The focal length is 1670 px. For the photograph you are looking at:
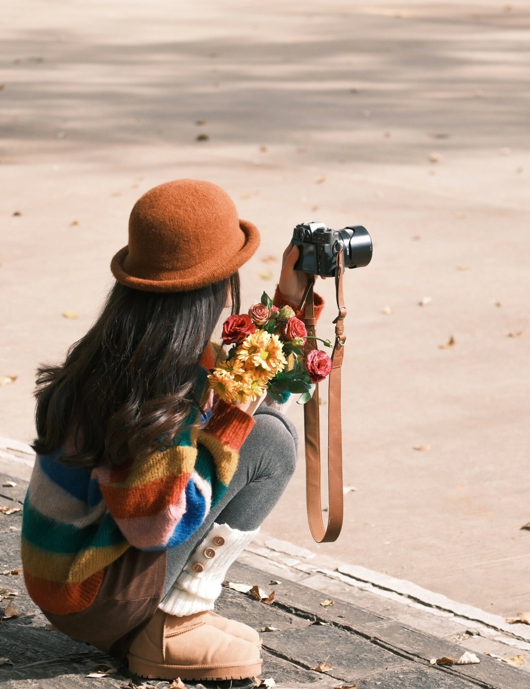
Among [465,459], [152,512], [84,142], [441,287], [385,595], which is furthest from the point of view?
[84,142]

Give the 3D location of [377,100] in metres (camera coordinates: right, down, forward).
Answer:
(1.45, -3.14, 21.56)

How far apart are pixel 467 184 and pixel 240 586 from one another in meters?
10.8

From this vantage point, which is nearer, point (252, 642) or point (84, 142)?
point (252, 642)

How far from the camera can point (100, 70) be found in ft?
81.2

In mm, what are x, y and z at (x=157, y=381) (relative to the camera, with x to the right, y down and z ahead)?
(-244, 83, 3786)

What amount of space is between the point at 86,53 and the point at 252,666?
23.7m

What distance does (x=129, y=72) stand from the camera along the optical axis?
24.5 m

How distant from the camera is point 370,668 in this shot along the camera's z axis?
4377 millimetres

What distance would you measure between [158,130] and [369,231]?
6522mm

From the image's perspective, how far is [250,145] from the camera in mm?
17729

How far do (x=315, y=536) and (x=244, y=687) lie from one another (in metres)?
0.52

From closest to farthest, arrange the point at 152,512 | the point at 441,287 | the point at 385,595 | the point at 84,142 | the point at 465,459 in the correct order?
the point at 152,512, the point at 385,595, the point at 465,459, the point at 441,287, the point at 84,142

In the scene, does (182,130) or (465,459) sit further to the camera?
(182,130)

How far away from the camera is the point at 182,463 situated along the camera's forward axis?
12.1 ft

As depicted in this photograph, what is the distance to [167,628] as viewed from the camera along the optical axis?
13.4 ft

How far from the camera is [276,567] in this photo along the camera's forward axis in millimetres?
5616

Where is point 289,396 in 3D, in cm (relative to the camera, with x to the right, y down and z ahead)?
(7, 14, 464)

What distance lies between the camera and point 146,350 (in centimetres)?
379

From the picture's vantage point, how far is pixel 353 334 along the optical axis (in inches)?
382

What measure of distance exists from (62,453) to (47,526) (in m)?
0.18

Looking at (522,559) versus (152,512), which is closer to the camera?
(152,512)

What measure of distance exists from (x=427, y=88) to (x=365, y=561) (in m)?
17.8
